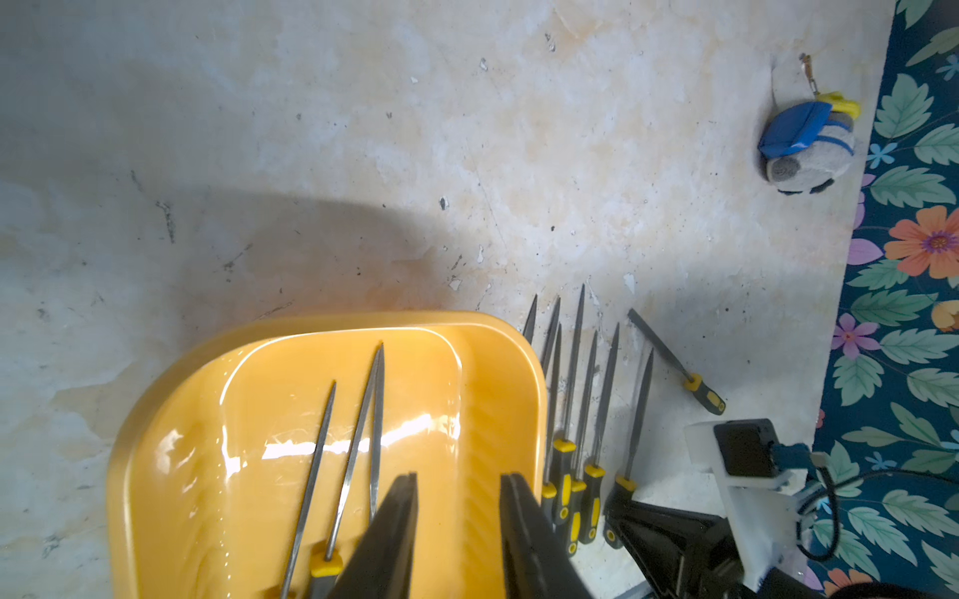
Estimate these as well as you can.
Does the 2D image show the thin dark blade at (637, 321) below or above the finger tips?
above
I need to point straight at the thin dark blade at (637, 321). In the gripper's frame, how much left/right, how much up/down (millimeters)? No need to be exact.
right: 148 millimetres / down: 58 millimetres
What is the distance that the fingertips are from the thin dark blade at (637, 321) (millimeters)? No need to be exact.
roughly 248 millimetres
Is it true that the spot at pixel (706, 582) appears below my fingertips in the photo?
yes
